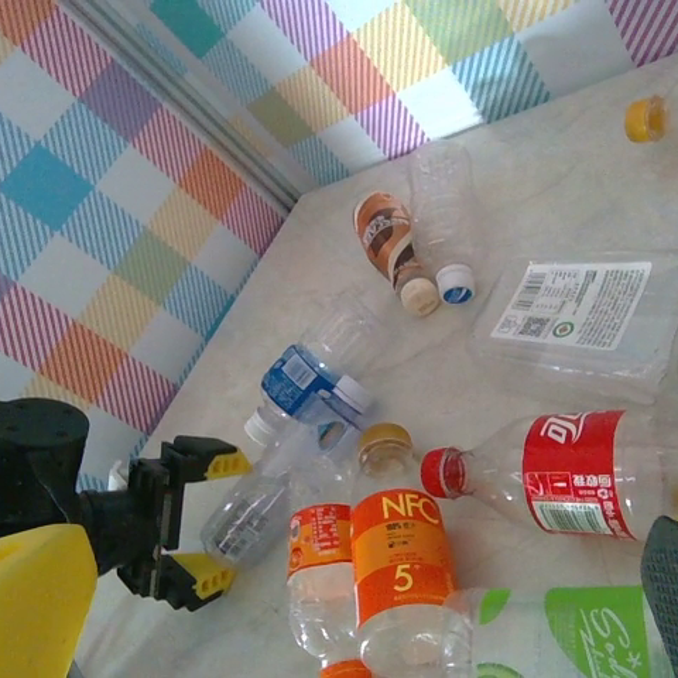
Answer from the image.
Straight-line range from the fingertips to the cap seen at x=455, y=278: 389 mm.
The lateral move that lines the hand up with the white lettered bottle seen at x=401, y=550 is 21 mm to the right.
The gripper's remaining advance to be level with the white lettered bottle seen at x=401, y=550 is 153 mm.
